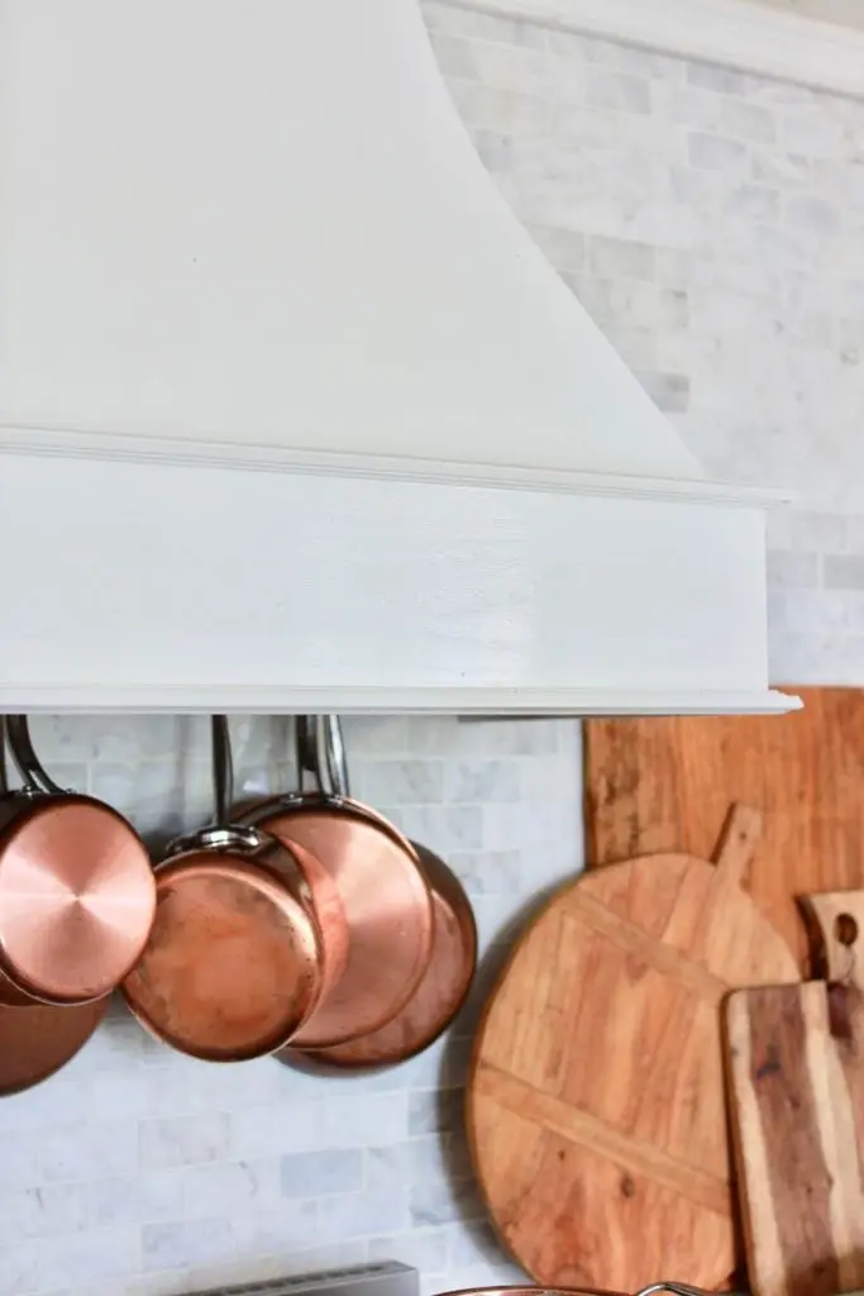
Input: Determine the physical width of the copper pan near (229, 938).
Output: About 0.16 metres
Input: The curved metal handle near (222, 770): how wide?
Output: About 0.02 metres
